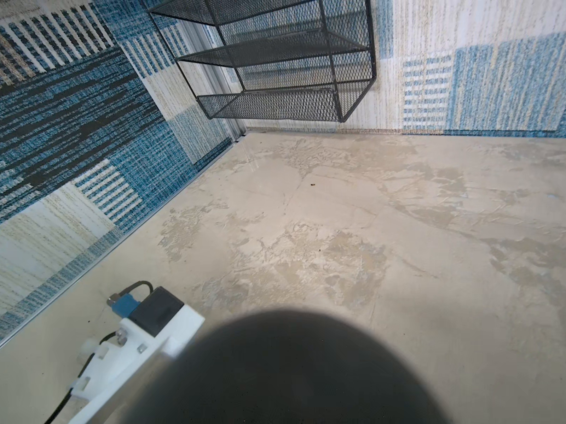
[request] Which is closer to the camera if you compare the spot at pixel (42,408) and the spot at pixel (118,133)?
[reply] The spot at pixel (42,408) sits closer.
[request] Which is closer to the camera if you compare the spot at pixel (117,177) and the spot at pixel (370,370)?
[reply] The spot at pixel (370,370) sits closer.
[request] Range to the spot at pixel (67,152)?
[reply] 44 cm or so.
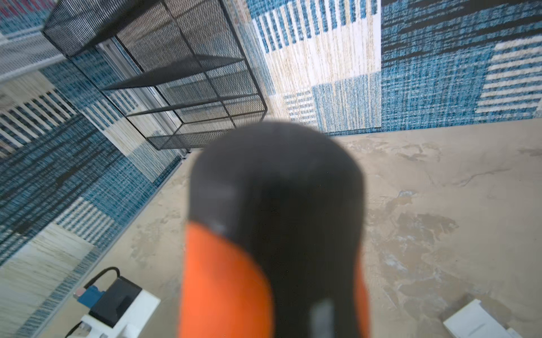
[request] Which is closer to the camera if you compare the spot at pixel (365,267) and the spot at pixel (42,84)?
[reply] The spot at pixel (365,267) sits closer.
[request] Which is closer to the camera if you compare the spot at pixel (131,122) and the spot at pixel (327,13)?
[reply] The spot at pixel (327,13) sits closer.
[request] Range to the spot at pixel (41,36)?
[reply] 40 cm or so.
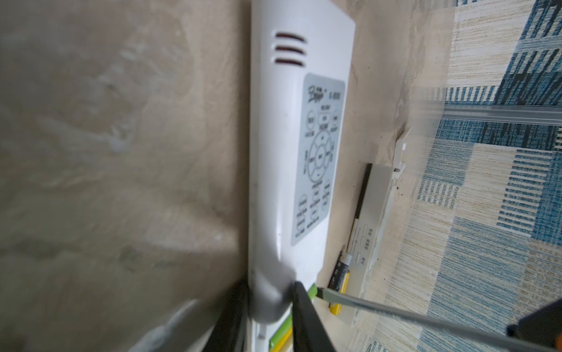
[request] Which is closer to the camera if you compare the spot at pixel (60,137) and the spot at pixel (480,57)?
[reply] The spot at pixel (60,137) sits closer.
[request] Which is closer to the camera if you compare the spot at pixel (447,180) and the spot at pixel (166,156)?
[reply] The spot at pixel (166,156) sits closer.
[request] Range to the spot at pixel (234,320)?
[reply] 7 cm or so.
